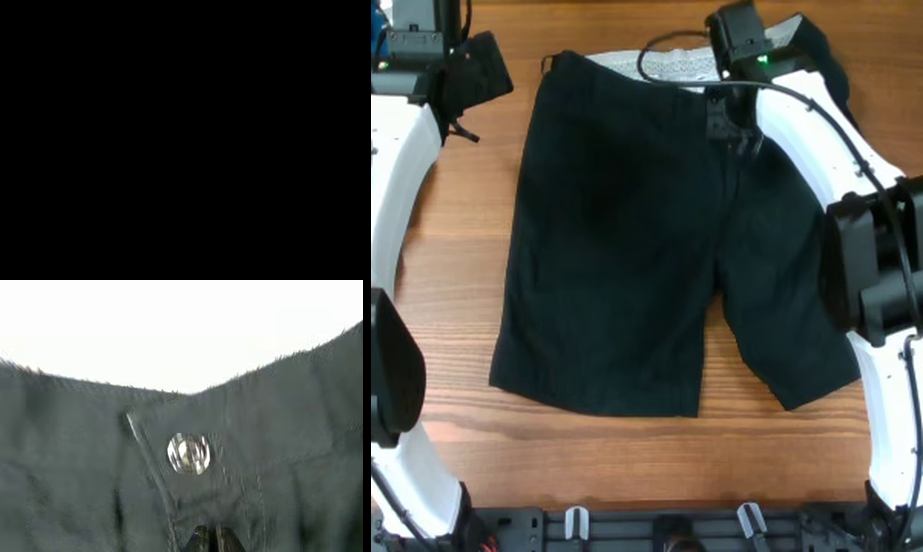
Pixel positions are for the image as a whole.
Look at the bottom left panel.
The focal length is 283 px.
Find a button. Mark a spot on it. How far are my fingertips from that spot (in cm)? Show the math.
Where the fingertips would meet: pixel (217, 538), depth ≈ 9.5 cm
Button: pixel (188, 452), depth ≈ 11.6 cm
Forward = object depth − fingertip depth = 11.6 − 9.5 = 2.1 cm
Right of the fingertips ≈ -1.2 cm
Down from the fingertips ≈ -2.8 cm
Straight-line distance = √(forward² + right² + down²) = √(2.1² + (-1.2)² + (-2.8)²) = 3.7 cm
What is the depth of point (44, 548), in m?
0.117
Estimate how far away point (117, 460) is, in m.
0.117
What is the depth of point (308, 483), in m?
0.122
